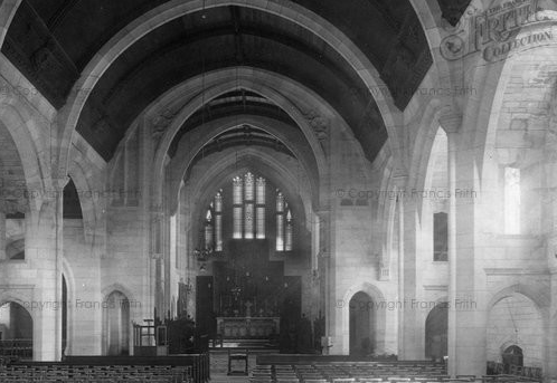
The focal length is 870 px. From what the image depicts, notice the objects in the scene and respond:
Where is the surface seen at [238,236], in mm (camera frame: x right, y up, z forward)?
(-2814, -3170, 61598)

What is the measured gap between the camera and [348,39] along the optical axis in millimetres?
31413

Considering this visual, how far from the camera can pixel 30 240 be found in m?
28.7

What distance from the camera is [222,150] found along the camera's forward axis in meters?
56.6

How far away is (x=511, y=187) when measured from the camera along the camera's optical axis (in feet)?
77.9

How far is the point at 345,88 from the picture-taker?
122 ft

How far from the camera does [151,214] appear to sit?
4046cm

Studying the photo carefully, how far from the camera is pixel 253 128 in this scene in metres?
53.9

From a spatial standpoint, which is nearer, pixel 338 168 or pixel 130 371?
pixel 130 371

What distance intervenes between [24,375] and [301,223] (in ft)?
138

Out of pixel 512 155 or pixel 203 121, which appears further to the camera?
pixel 203 121

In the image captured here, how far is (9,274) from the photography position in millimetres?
28643

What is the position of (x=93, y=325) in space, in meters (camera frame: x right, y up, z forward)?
(-8.05, -5.84, 37.67)

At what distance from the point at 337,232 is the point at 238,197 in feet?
74.9

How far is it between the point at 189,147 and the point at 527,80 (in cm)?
2828

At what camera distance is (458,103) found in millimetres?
21605

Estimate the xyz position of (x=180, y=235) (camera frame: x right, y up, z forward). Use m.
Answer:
(-6.02, -2.68, 53.42)

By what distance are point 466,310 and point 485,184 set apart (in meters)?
3.08

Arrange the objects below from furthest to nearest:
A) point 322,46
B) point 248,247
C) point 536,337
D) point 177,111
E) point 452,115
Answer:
1. point 248,247
2. point 177,111
3. point 322,46
4. point 536,337
5. point 452,115

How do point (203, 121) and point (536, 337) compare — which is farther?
point (203, 121)

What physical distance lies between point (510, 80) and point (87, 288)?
2334 centimetres

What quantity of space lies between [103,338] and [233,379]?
1047 cm

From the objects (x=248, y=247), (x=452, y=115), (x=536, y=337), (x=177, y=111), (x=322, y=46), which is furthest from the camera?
(x=248, y=247)
